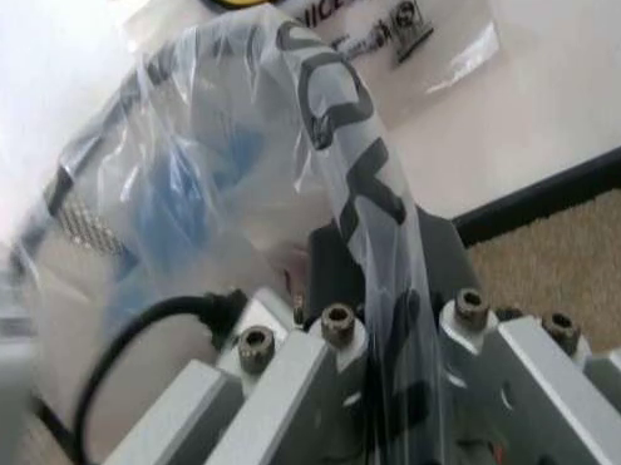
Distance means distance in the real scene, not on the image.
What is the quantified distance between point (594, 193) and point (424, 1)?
31.1cm

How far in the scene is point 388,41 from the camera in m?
0.375

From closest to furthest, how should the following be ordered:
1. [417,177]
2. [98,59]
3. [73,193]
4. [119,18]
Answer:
[73,193]
[119,18]
[98,59]
[417,177]

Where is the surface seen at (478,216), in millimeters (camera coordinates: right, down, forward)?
(224, -17, 535)

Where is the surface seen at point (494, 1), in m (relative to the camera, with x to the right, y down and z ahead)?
(0.172, -0.161, 0.366)

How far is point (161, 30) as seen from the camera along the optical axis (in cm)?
38.1

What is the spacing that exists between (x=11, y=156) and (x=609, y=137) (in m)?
0.734

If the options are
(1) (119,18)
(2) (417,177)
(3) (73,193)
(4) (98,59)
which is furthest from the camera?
(2) (417,177)

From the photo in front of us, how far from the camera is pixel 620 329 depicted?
0.429 meters

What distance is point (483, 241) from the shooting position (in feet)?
1.832

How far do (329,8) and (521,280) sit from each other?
0.355 m

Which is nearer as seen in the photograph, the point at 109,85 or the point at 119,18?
the point at 119,18

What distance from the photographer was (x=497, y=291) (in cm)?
52.3

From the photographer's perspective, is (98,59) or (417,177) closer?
(98,59)

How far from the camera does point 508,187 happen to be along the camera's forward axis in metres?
0.507

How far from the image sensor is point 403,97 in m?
0.416

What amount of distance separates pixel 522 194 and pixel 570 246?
0.240ft

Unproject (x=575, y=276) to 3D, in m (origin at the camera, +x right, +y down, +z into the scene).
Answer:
(0.318, 0.039, 0.477)

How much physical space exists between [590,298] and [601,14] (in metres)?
0.236

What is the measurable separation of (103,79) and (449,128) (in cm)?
39.0

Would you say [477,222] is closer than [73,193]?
No

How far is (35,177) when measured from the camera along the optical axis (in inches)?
21.86

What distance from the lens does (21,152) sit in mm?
532
